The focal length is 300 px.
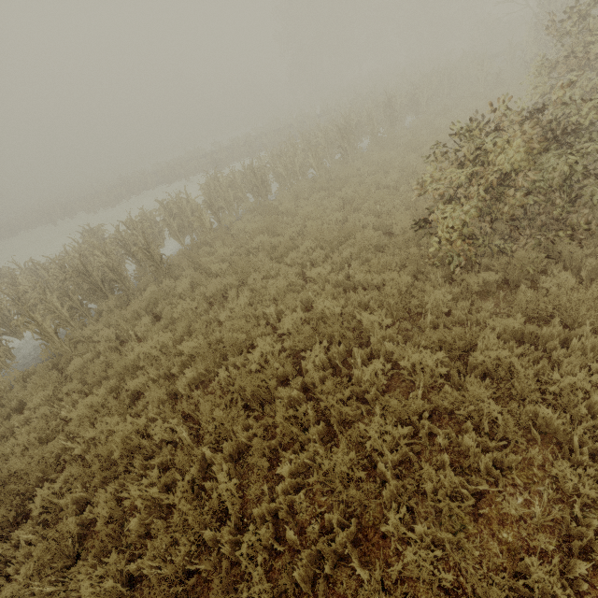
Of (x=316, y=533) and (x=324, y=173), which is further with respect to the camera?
(x=324, y=173)

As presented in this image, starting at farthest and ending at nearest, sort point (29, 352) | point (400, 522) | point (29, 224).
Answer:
point (29, 224), point (29, 352), point (400, 522)

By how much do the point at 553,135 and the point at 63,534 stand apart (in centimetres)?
966

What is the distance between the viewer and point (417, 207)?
755 cm

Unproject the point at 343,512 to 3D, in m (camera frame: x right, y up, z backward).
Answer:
(0.51, -2.44, -3.42)

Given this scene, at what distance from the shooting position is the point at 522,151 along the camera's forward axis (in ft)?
14.0

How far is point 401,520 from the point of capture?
324cm

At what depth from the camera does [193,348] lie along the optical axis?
6.04 metres

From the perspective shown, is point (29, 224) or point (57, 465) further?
point (29, 224)

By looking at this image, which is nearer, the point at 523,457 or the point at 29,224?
the point at 523,457

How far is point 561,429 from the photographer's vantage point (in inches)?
128

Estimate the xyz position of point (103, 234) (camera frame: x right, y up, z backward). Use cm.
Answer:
(-976, 319, -1491)

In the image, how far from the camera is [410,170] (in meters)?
9.88

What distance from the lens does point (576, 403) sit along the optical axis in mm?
3422

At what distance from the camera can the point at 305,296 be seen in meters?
6.56

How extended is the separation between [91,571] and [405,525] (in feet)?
12.2

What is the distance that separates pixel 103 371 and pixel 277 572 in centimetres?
601

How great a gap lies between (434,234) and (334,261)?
2212 millimetres

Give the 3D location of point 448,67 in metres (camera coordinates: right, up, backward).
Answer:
(9.08, 13.99, -18.09)

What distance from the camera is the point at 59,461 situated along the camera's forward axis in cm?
547

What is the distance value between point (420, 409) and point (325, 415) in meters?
1.34

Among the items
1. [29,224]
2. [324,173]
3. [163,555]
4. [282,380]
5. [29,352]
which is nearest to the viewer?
[163,555]

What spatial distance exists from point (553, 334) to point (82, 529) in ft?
23.2
